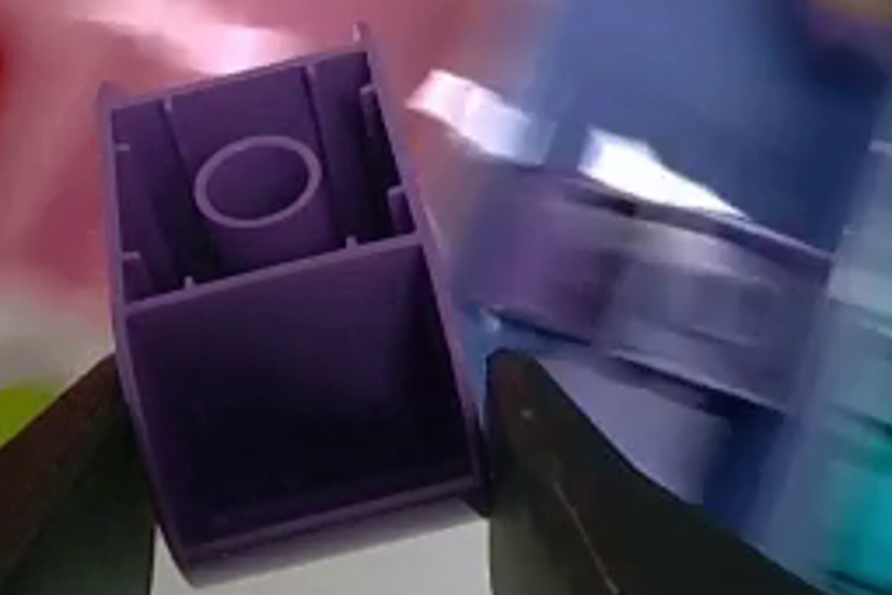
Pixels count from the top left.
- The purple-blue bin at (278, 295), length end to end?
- 5.1cm
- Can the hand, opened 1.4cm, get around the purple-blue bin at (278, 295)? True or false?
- False
